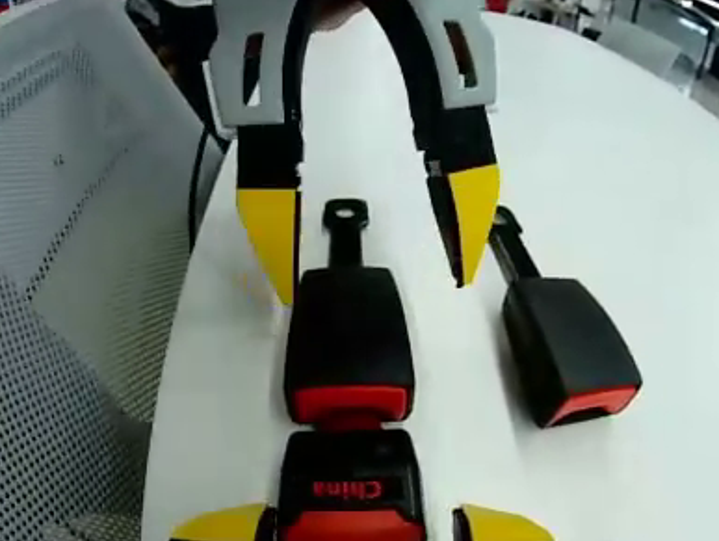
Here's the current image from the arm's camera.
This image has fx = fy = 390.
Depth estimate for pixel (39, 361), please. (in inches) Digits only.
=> 5.3
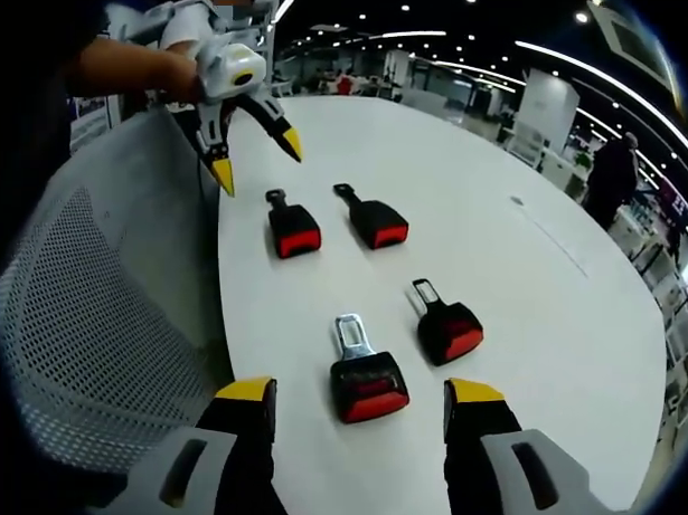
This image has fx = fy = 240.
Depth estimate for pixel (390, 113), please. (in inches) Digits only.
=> 40.4
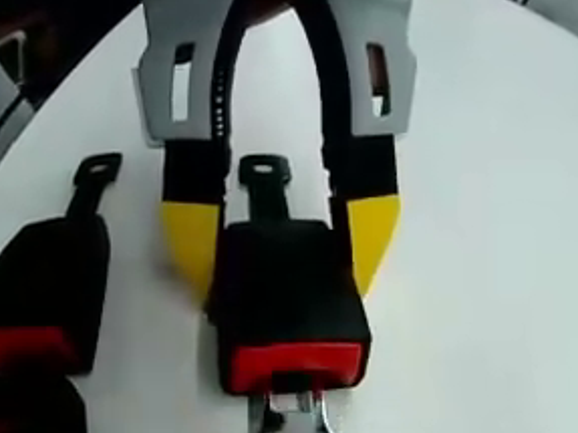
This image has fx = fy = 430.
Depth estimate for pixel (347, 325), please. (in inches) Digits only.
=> 5.6
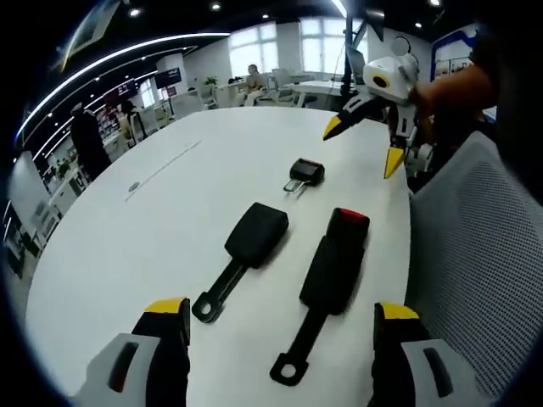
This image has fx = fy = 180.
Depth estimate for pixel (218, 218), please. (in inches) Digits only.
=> 10.3
